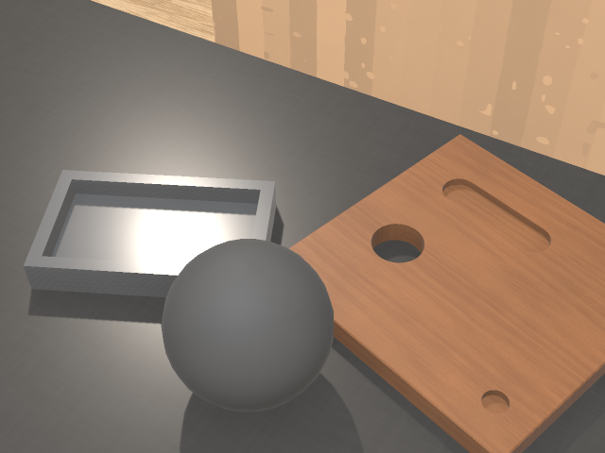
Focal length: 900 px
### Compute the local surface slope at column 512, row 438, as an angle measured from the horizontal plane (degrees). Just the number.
0

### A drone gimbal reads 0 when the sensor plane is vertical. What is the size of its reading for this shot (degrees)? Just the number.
46

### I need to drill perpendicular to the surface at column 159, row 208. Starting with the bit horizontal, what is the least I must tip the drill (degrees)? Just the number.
90

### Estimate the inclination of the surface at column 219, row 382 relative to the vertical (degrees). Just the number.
13

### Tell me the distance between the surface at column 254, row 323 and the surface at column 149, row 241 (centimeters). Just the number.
10

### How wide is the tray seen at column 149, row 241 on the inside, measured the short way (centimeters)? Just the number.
4

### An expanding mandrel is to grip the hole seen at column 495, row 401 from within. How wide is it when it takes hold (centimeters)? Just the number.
1

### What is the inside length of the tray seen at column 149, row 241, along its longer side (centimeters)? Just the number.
8

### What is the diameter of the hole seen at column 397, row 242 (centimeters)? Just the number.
2

